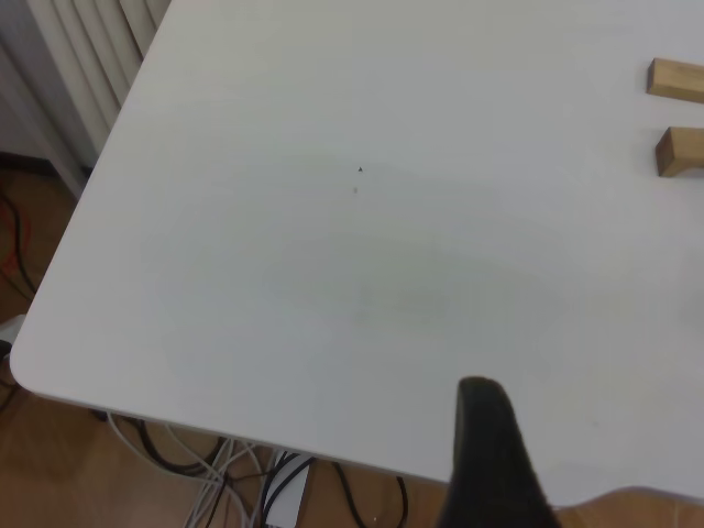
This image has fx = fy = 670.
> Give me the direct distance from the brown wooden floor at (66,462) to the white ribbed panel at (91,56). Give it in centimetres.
~89 centimetres
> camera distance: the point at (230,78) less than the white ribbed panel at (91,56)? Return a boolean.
true
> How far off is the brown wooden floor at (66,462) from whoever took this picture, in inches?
The brown wooden floor at (66,462) sits about 54 inches away.
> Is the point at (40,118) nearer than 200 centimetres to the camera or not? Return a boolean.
true
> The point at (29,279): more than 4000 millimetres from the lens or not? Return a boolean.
false
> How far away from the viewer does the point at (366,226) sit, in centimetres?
It's roughly 54 centimetres from the lens.
